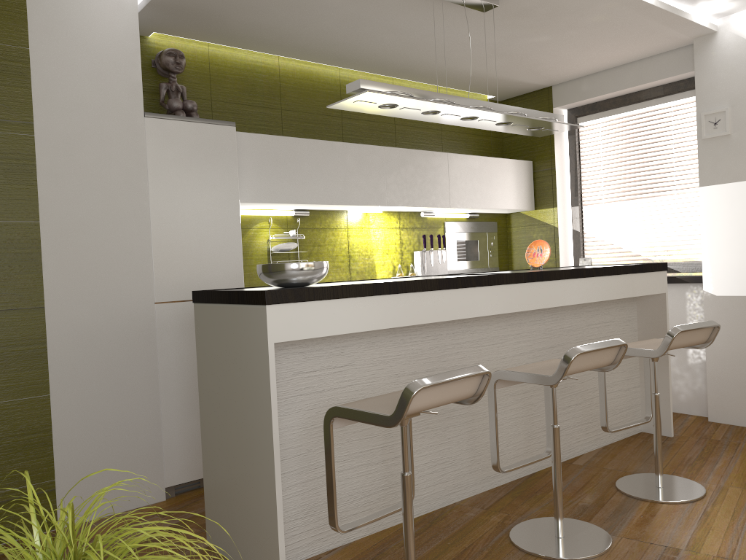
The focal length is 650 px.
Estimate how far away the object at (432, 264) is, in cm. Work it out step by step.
Edge pixels: (413, 263), (446, 263)
Actual size ≈ 27.1 cm
Size in pixels = 446 - 413 = 33 px
Depth = focal length * actual size / size in pixels = 650 * 27.1 / 33 = 533.8 cm
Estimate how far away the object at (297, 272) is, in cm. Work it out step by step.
Edge pixels: (258, 275), (328, 272)
Actual size ≈ 30.5 cm
Size in pixels = sqrt((328 - 258)^2 + (275 - 272)^2) = 70 px
Depth = focal length * actual size / size in pixels = 650 * 30.5 / 70 = 283.2 cm
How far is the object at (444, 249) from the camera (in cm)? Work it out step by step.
Edge pixels: (443, 234), (445, 261)
Actual size ≈ 22.3 cm
Size in pixels = sqrt((445 - 443)^2 + (261 - 234)^2) = 27 px
Depth = focal length * actual size / size in pixels = 650 * 22.3 / 27 = 536.9 cm
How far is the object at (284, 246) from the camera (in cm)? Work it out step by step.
Edge pixels: (271, 248), (297, 245)
Actual size ≈ 18.4 cm
Size in pixels = sqrt((297 - 271)^2 + (248 - 245)^2) = 26 px
Depth = focal length * actual size / size in pixels = 650 * 18.4 / 26 = 460.0 cm
